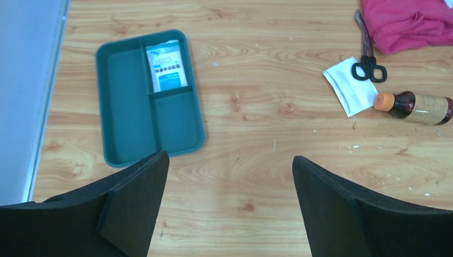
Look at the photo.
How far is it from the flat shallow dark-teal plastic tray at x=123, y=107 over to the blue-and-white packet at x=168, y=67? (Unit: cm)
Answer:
10.4
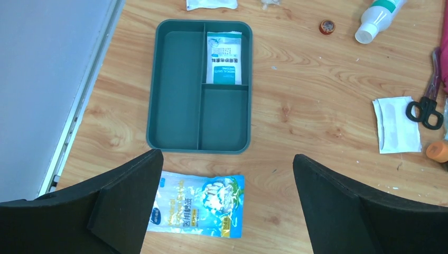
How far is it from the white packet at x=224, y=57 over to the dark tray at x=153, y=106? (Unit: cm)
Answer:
14.3
